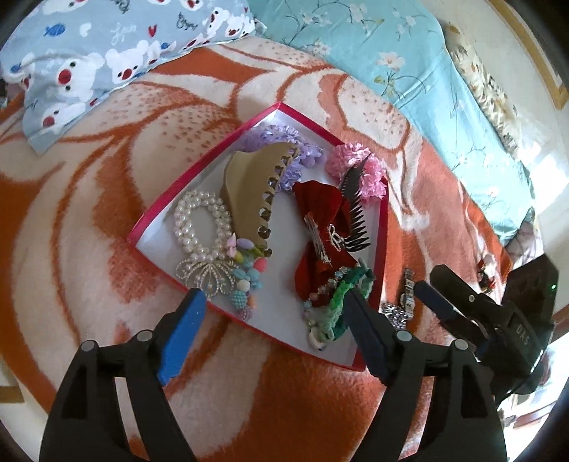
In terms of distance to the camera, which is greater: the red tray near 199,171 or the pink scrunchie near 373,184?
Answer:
pink scrunchie
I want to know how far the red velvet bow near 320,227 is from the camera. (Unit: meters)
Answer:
0.207
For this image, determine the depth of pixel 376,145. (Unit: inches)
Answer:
15.6
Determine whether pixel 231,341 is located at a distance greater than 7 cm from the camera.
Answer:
Yes
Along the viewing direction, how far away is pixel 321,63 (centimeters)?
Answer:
39.1
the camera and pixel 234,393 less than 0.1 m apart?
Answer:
No
